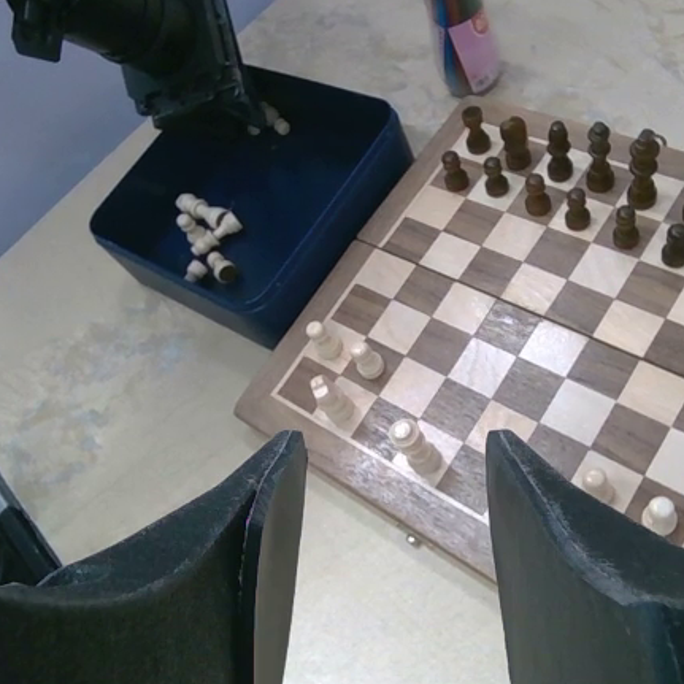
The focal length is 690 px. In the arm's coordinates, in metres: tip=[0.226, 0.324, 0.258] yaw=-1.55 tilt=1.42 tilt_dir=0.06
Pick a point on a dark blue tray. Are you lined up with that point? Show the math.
Dark blue tray: pixel (302, 183)
Spot straight below the gripper: (537, 630)
Error right in the image ≈ -0.147 m
Error up in the image ≈ 0.338 m
Image right, in the arm's axes = (cos(yaw), sin(yaw)) = (cos(-1.55), sin(-1.55)) = (0.021, -1.000)
Image up, in the arm's axes = (-sin(yaw), cos(yaw)) = (1.000, 0.021)
Move = error right * image right + error up * image up = -0.147 * (0.021, -1.000) + 0.338 * (1.000, 0.021) = (0.335, 0.154) m
Goal = tip + move = (0.226, 0.324) + (0.335, 0.154) = (0.561, 0.478) m
Length of the move = sqrt(0.335^2 + 0.154^2) = 0.369 m
Lined up (within 0.02 m)? 0.369 >= 0.02, so no
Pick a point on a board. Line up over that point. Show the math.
Board: pixel (648, 365)
Spot straight below the gripper: (537, 630)
Error right in the image ≈ 0.077 m
Error up in the image ≈ 0.126 m
Image right, in the arm's axes = (cos(yaw), sin(yaw)) = (cos(-1.55), sin(-1.55)) = (0.021, -1.000)
Image up, in the arm's axes = (-sin(yaw), cos(yaw)) = (1.000, 0.021)
Move = error right * image right + error up * image up = 0.077 * (0.021, -1.000) + 0.126 * (1.000, 0.021) = (0.128, -0.074) m
Goal = tip + move = (0.226, 0.324) + (0.128, -0.074) = (0.354, 0.250) m
Length of the move = sqrt(0.128^2 + (-0.074)^2) = 0.148 m
Already lined up (within 0.02 m)? 0.148 >= 0.02, so no
